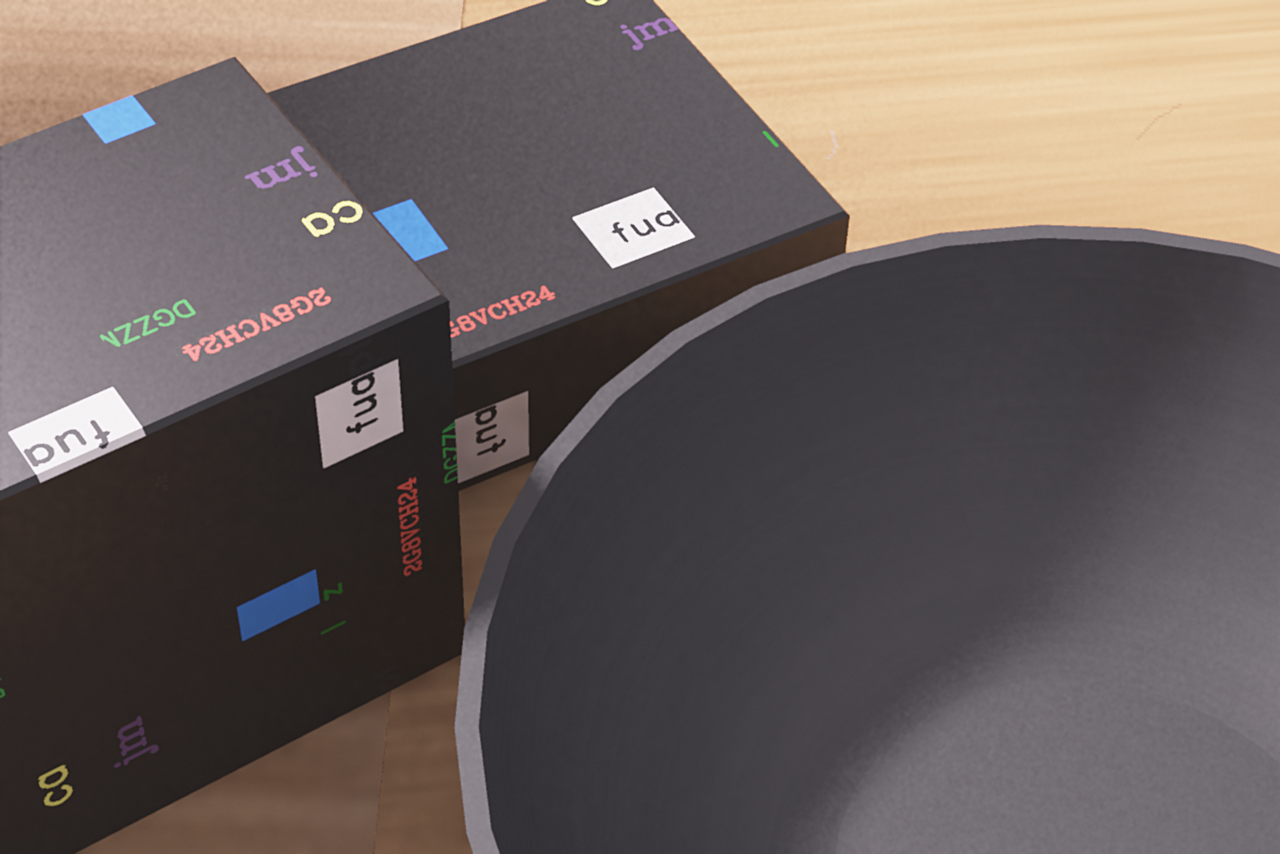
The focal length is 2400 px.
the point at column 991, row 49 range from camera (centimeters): 48
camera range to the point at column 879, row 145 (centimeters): 46
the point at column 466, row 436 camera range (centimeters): 39
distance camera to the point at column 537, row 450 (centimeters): 40
